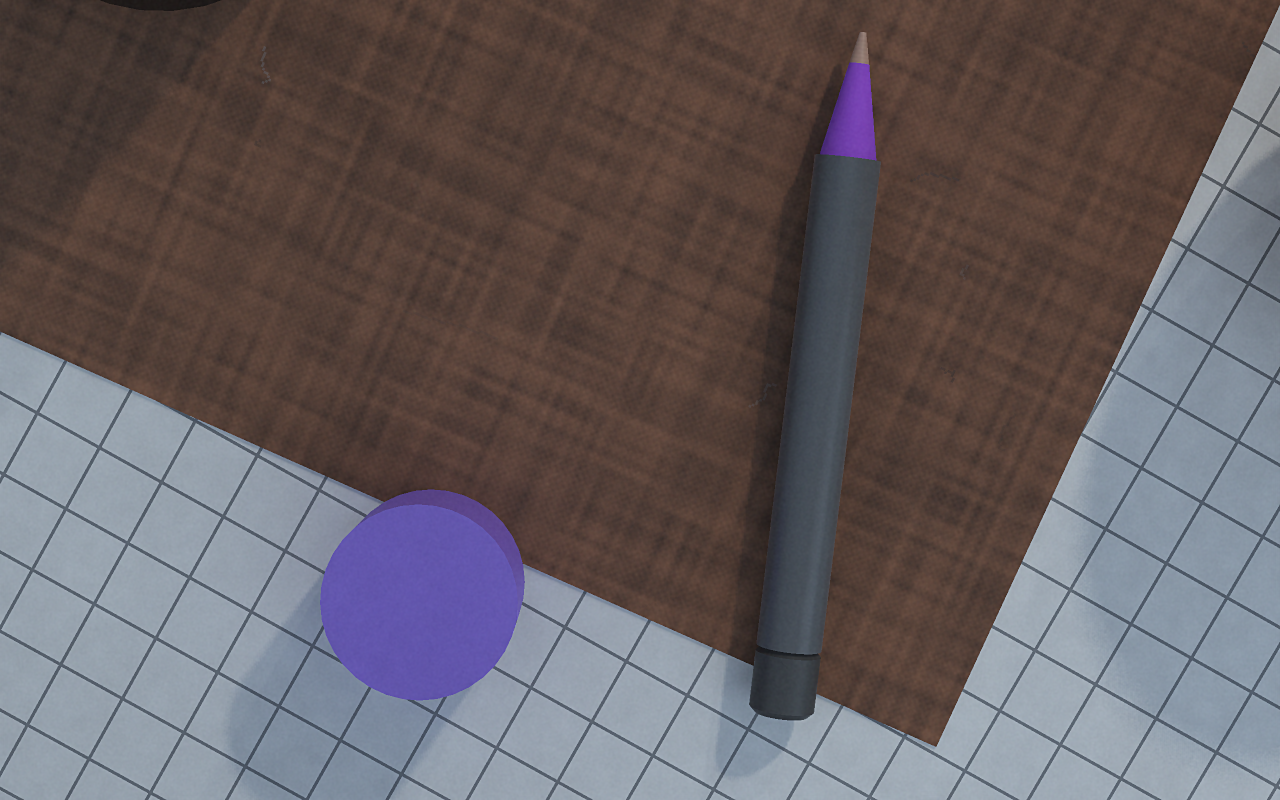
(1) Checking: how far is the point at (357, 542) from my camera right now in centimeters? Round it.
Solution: 34 cm.
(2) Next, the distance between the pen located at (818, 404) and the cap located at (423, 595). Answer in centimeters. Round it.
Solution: 7 cm.
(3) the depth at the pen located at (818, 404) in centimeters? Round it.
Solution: 35 cm.
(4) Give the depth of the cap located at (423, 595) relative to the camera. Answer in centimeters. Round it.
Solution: 34 cm.
